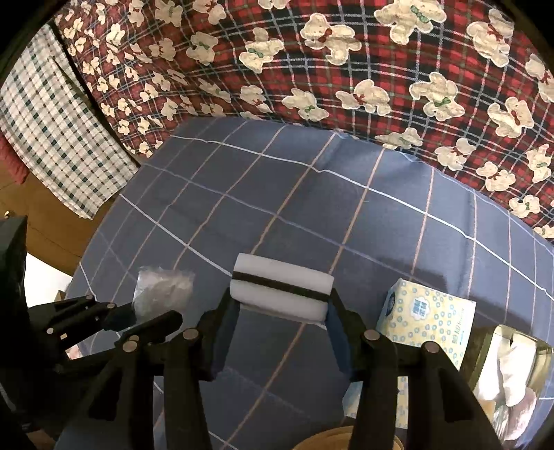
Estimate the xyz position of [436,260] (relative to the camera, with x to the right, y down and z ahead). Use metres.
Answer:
(0.194, 0.029, 0.209)

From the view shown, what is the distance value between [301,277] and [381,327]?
0.115 meters

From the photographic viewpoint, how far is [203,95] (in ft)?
1.232

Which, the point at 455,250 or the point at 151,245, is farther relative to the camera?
the point at 151,245

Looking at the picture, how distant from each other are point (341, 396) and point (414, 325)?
4.18 inches

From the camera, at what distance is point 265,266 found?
0.110 m

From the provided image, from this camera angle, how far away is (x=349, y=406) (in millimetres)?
136

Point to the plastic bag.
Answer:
(162, 290)

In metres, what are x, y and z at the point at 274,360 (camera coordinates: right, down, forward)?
(-0.005, 0.131, 0.198)

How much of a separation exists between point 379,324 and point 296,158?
25.8 centimetres

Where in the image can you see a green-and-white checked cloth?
(52,138)

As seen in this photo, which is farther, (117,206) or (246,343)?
(117,206)

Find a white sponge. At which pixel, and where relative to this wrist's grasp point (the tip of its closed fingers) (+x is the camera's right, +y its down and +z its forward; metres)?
(282, 289), offset (0.001, -0.010, -0.023)

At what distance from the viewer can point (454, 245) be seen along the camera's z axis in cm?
21.0

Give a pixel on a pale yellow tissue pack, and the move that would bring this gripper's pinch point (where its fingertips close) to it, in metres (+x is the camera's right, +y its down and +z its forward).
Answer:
(429, 315), offset (0.127, 0.031, 0.010)

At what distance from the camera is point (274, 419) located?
165 millimetres

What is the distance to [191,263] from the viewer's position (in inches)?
10.37

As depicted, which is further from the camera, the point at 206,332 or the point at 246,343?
the point at 246,343

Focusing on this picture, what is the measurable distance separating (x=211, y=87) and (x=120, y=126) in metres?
0.561

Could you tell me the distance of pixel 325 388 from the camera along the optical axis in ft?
0.574

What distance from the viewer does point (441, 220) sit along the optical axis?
22.8 centimetres
